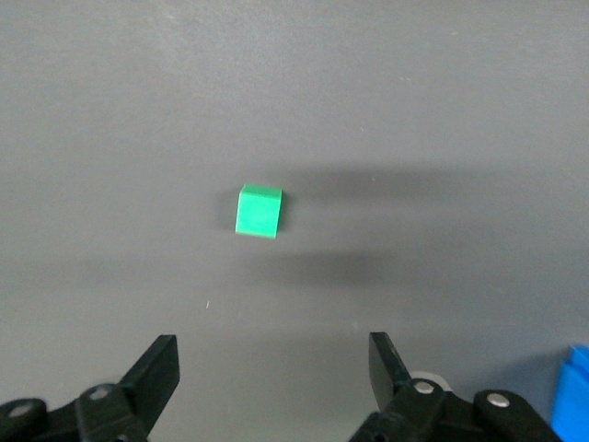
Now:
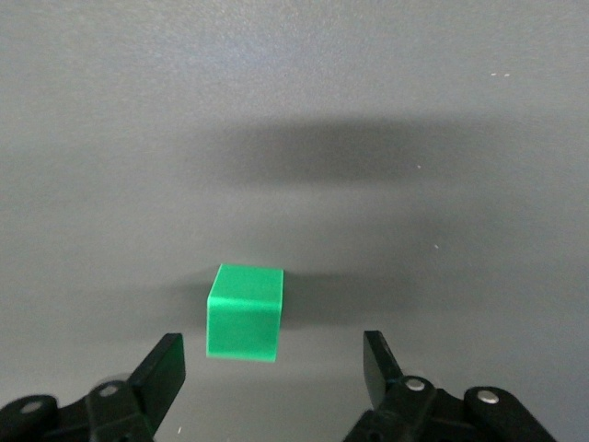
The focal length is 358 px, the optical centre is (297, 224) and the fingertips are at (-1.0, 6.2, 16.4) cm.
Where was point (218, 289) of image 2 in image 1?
[245, 190]
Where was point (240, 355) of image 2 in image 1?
[256, 233]
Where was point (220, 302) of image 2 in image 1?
[247, 195]
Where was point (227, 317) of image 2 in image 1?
[250, 204]
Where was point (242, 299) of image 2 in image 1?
[259, 195]
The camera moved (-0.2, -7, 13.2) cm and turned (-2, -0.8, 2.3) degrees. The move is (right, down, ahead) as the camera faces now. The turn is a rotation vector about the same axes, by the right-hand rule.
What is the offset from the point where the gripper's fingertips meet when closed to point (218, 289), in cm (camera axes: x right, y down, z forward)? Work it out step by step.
Same point in image 1: (245, 190)
Lens distortion: small
With the camera's turn undone = (245, 190) rotated by (2, 0.8, -2.3) degrees = (248, 179)
Disparity in y = 179 - 289 = -110 px
Pixels from centre = 179 - 224 = -45 px
Depth = (focal length * move down - pixels from centre * move ahead) / disparity = (358 * (-7) - (-45) * 13.2) / (-110) = (-2506 - (-594)) / (-110) = -1912 / (-110) = 17.4 cm
Right of the camera = (x - centre x) * depth / focal length = (218 - 297) * 17.4 / 358 = -3.8 cm
Down from the camera = (y - centre y) * depth / focal length = (289 - 224) * 17.4 / 358 = 3.2 cm
Offset = (right, down, depth) - fingertips = (-3.8, 3.2, 17.4) - (-1.0, 6.2, 16.4) = (-2.8, -3.0, 1.0) cm
Between the fingers? no
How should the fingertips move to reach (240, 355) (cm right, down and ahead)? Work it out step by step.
Same point in image 1: (256, 233)
Lens distortion: small
With the camera's turn undone = (256, 233) rotated by (2, 0.8, -2.3) degrees = (261, 222)
Disparity in y = 222 - 355 = -133 px
Pixels from centre = 222 - 224 = -2 px
Depth = (focal length * move down - pixels from centre * move ahead) / disparity = (358 * (-7) - (-2) * 13.2) / (-133) = (-2506 - (-26.4)) / (-133) = -2479.6 / (-133) = 18.6 cm
Right of the camera = (x - centre x) * depth / focal length = (240 - 297) * 18.6 / 358 = -3.0 cm
Down from the camera = (y - centre y) * depth / focal length = (355 - 224) * 18.6 / 358 = 6.8 cm
Offset = (right, down, depth) - fingertips = (-3.0, 6.8, 18.6) - (-1.0, 6.2, 16.4) = (-2.0, 0.6, 2.2) cm
Between the fingers? no
